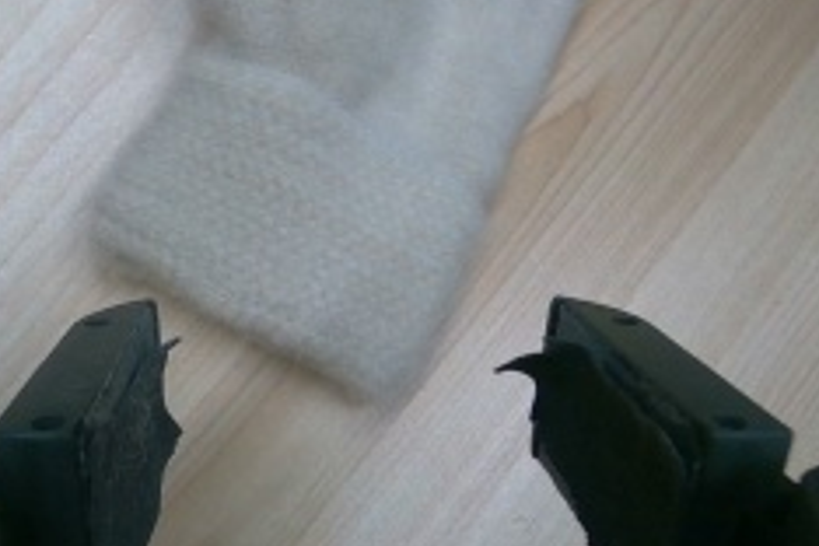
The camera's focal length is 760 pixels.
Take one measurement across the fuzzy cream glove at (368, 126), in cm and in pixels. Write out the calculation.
Physical span ≈ 7.5 cm
Edges: (193, 51), (496, 181)
Span in the image = √((496 - 193)² + (181 - 51)²) = 330 px
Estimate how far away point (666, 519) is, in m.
0.08
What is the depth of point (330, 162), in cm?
15.7
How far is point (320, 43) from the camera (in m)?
0.18
